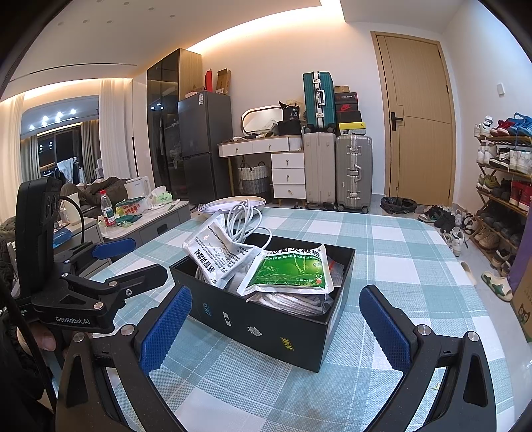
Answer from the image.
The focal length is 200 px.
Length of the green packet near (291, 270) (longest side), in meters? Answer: 0.076 meters
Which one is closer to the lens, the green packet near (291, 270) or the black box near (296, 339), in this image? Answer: the black box
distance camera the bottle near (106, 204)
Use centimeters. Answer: 78.7 centimeters
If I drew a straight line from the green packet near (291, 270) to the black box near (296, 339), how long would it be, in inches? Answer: 2.3 inches
